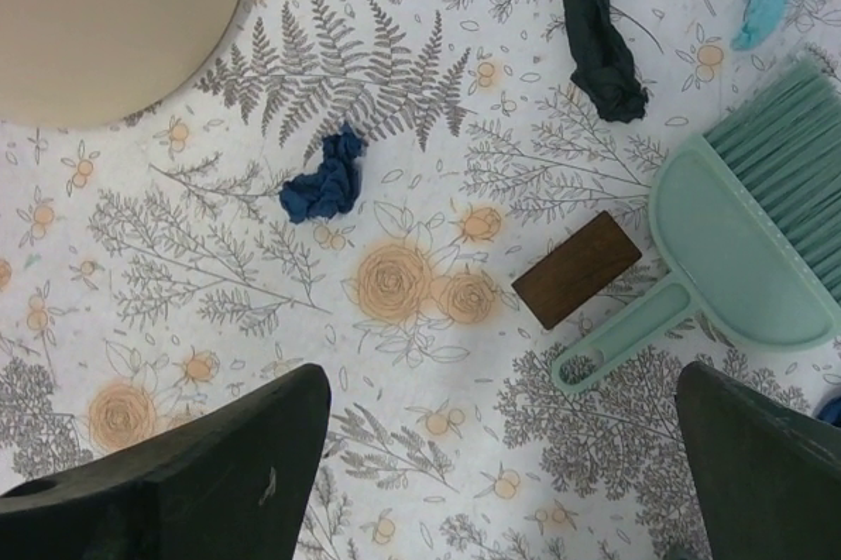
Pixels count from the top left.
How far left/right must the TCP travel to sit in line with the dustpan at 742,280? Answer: 12cm to the right.
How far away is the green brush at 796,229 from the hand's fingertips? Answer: 21cm.
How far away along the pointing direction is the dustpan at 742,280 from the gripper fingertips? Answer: 12cm.
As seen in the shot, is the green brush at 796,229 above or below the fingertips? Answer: Above.
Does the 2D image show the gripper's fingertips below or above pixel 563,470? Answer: Above.
